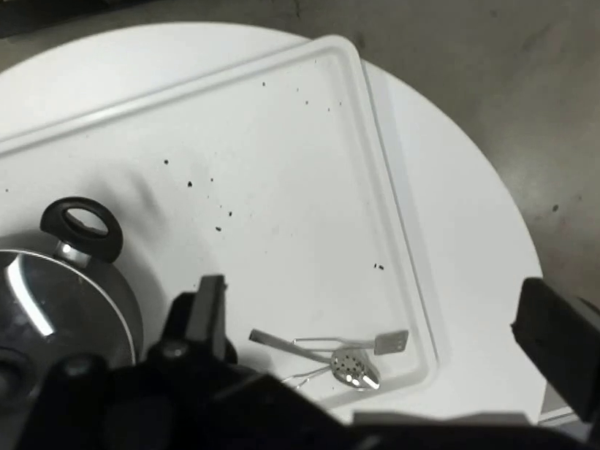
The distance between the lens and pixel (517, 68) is 5 ft.
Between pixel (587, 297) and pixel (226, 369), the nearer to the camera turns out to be pixel (226, 369).
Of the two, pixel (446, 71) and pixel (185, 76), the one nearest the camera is pixel (185, 76).
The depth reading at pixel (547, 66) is 5 ft.
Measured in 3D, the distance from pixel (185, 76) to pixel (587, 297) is 5 ft.
